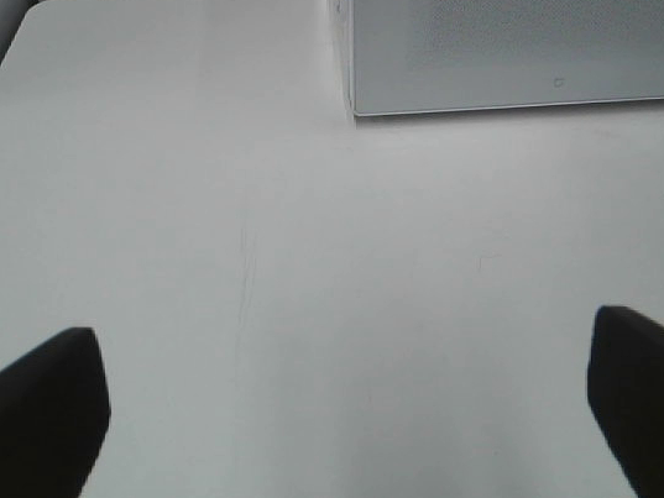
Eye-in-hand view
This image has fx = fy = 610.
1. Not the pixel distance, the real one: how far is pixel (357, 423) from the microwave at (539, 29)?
Approximately 313 millimeters.
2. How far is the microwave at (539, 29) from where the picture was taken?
448 millimeters, roughly.
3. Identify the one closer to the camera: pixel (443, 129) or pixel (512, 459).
Pixel (512, 459), I think.
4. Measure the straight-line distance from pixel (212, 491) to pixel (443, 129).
Roughly 329 millimeters in a straight line.
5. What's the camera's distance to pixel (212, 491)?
Somewhere near 352 millimeters.
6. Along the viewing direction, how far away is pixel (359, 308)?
Close to 417 millimeters.
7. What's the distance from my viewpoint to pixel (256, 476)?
The depth is 355 millimeters.
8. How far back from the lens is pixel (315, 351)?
Estimated at 400 millimeters.
